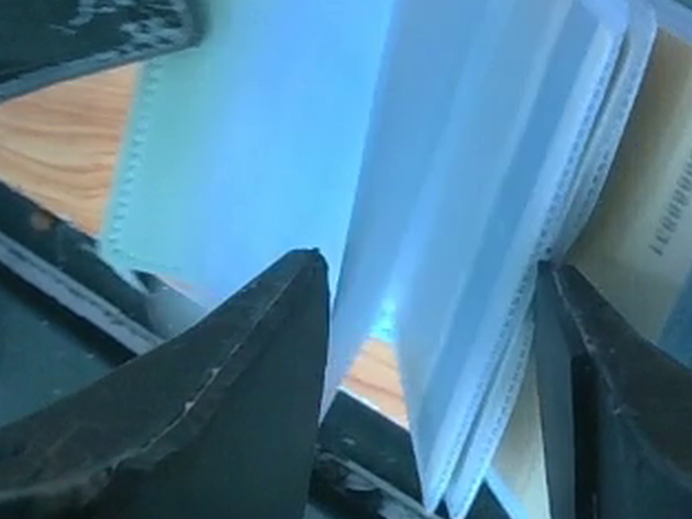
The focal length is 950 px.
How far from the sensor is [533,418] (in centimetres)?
15.6

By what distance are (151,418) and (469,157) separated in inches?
3.18

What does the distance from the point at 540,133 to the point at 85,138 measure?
16.5 centimetres

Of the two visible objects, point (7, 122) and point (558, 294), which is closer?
point (558, 294)

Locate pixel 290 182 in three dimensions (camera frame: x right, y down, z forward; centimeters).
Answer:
(-1.0, -1.6, 19.0)

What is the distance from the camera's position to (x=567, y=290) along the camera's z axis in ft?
0.403

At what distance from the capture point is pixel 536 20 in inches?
5.46

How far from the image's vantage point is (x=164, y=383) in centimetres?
9.6

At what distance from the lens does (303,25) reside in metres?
0.177

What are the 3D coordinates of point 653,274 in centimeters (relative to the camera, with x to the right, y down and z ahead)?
(4.7, 0.2, 14.3)

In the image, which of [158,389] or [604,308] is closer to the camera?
[158,389]

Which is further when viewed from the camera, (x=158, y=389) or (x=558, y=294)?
(x=558, y=294)

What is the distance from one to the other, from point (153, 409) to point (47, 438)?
0.035 ft

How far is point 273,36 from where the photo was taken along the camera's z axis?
0.181 m

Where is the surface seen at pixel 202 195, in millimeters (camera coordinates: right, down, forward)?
(-29, -13, 198)

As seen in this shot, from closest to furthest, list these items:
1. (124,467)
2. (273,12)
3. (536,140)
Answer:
(124,467) → (536,140) → (273,12)

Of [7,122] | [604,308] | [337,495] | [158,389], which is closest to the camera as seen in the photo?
[158,389]

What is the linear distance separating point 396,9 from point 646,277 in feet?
0.213

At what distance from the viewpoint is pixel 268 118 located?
0.615 feet

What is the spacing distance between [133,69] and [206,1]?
0.232ft

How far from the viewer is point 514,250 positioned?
0.144 m

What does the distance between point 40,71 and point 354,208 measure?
0.064m

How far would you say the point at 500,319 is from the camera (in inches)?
5.82
